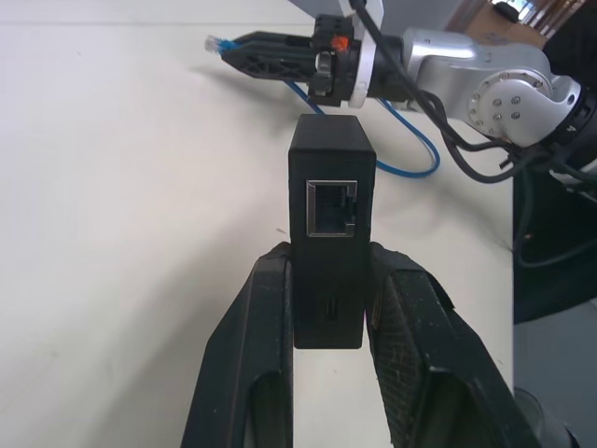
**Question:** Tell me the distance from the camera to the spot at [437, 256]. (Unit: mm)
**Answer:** 267 millimetres.

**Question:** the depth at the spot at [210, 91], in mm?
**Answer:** Estimated at 274 millimetres.

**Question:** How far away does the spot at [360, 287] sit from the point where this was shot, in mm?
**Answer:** It's about 91 millimetres away.

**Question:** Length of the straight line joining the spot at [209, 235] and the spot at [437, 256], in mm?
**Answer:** ~169 millimetres

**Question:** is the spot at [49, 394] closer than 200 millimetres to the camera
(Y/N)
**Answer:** Y

